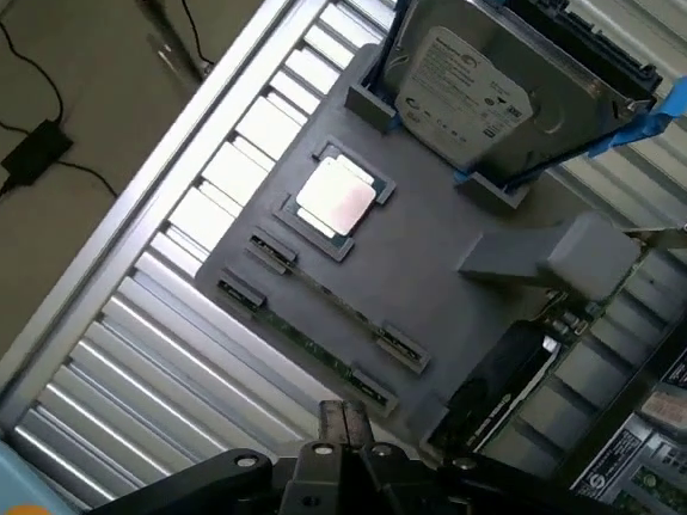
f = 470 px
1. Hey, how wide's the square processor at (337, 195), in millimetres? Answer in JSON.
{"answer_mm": 43}
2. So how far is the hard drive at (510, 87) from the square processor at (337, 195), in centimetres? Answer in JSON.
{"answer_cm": 12.8}
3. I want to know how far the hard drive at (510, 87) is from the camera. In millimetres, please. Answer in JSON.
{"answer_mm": 205}
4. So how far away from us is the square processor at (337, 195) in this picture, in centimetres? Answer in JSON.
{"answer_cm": 30.8}
